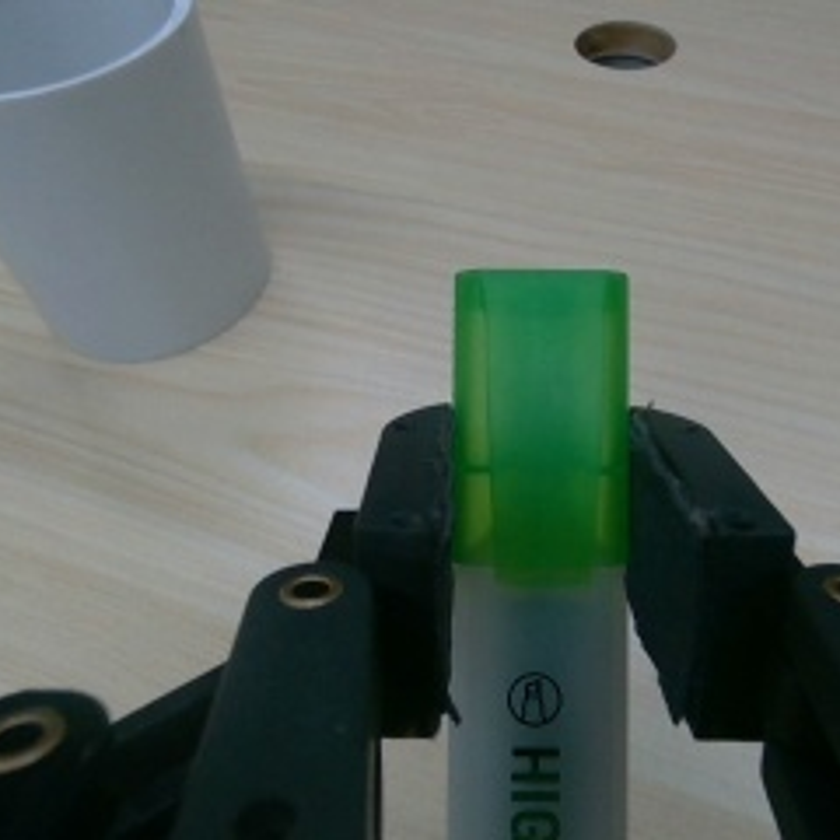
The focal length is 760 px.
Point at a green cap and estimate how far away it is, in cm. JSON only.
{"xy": [540, 320], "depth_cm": 9.0}
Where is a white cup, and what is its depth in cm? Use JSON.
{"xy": [57, 99], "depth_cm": 18.6}
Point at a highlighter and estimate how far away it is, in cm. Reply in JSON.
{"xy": [540, 540], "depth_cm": 9.0}
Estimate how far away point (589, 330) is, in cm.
9.0
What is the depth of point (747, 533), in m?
0.07
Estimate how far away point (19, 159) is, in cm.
19.4
